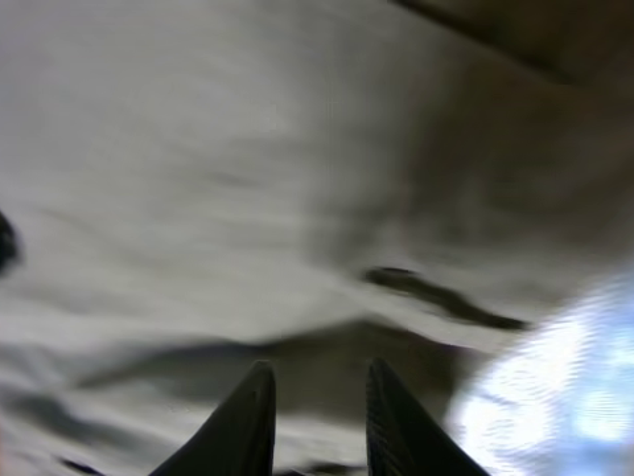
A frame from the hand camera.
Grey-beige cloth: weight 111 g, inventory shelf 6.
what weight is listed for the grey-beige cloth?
The listed weight is 111 g.
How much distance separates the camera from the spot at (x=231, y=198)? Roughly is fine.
0.16 metres
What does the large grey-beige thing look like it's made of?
Fabric, by the look of it.
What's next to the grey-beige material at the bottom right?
A bright bluish-white area.
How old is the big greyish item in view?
Can't tell from a photo.
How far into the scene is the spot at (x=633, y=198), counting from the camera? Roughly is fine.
0.12 metres
